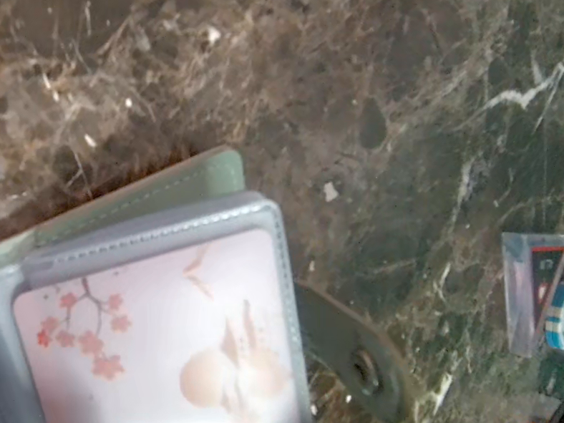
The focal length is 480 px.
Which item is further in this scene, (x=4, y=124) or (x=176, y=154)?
(x=176, y=154)

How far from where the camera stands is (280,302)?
107 millimetres

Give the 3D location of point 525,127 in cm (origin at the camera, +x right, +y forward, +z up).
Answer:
(11.3, 29.7, 3.8)

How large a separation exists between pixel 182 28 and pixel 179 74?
10 mm

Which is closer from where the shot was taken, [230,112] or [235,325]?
[235,325]

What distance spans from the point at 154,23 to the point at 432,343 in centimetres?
19.2

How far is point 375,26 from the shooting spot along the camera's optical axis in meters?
0.186

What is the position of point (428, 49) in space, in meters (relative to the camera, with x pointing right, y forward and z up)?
(0.050, 0.215, 0.057)

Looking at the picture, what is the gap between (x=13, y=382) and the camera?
84 millimetres

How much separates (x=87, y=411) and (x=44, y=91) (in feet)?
0.208

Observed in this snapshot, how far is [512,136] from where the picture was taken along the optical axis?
11.30 inches

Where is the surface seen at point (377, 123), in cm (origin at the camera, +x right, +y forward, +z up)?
(3.0, 19.4, 2.9)

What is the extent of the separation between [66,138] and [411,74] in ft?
0.475

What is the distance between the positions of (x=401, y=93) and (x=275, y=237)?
0.117m

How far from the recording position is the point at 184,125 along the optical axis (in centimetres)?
12.4

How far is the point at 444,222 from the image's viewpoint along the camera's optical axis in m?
0.243

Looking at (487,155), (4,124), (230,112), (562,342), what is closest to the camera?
(4,124)

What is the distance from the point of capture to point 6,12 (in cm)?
8.6

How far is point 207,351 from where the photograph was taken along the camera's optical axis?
99mm

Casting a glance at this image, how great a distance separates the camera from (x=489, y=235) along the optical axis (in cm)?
28.1

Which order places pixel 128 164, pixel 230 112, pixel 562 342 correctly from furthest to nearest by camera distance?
pixel 562 342
pixel 230 112
pixel 128 164

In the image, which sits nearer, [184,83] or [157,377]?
[157,377]
